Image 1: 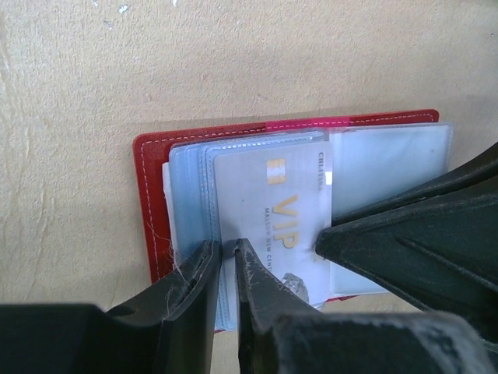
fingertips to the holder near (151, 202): 3.7 centimetres
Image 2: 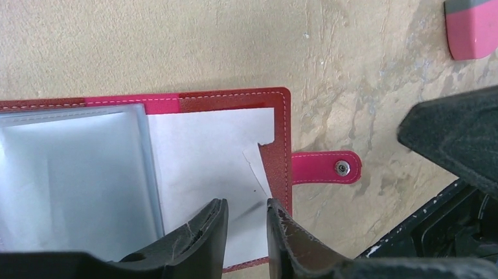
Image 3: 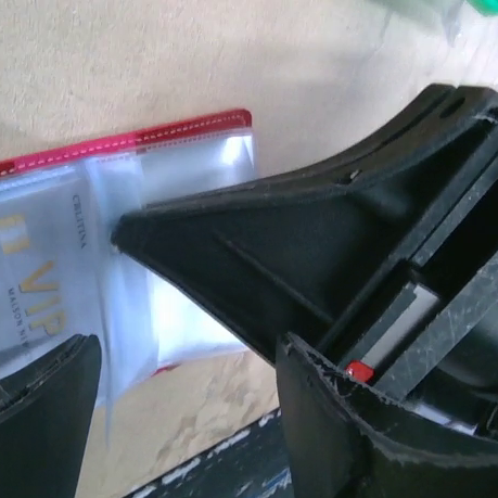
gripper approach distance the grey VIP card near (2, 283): 1.2 centimetres
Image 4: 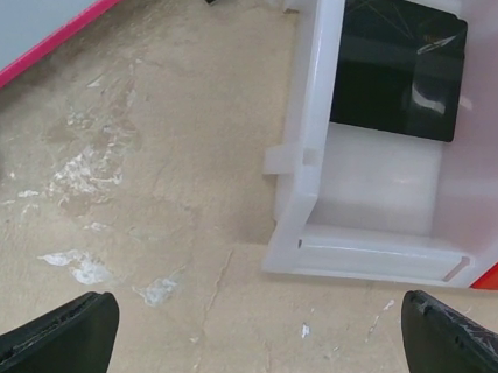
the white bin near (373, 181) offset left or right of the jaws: right 6.1 centimetres
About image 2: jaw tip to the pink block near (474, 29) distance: 22.1 centimetres
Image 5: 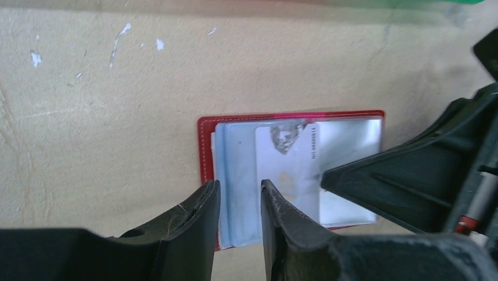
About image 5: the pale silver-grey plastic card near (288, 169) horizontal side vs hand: right
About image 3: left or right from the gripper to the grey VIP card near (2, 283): left
